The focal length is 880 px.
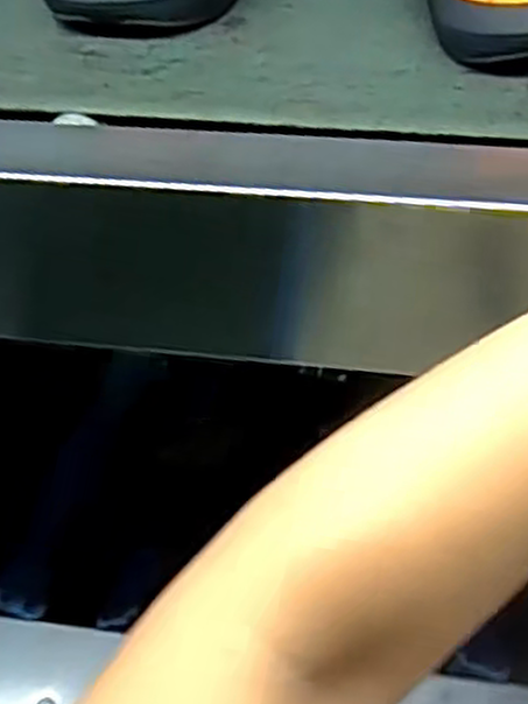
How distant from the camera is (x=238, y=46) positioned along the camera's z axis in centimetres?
43.3

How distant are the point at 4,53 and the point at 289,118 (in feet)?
0.535

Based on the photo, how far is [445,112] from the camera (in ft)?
1.212

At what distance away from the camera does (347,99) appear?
384 millimetres

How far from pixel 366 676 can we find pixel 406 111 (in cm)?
24.3

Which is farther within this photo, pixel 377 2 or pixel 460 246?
pixel 460 246

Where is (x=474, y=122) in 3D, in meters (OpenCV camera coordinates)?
(0.090, -0.098, 0.364)

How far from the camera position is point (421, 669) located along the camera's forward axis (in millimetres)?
233

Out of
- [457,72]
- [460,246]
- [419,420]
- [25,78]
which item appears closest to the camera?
[419,420]

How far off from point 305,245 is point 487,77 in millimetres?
412

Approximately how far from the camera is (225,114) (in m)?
0.387

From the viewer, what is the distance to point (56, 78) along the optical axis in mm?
427

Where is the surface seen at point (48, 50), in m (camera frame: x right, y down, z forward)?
(-0.104, -0.149, 0.447)

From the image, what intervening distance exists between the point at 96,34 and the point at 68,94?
56mm

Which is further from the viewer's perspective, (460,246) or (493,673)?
(460,246)

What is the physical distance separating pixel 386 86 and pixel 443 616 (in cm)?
24.7

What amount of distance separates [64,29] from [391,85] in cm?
17.6

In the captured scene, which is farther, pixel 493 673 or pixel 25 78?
pixel 493 673

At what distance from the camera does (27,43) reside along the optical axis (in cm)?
45.5

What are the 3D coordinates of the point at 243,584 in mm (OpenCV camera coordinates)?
(-4, 55, 212)

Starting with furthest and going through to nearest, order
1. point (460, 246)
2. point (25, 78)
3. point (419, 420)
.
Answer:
point (460, 246) → point (25, 78) → point (419, 420)

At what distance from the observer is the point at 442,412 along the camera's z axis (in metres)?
0.239

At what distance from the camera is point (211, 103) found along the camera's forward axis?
0.394m
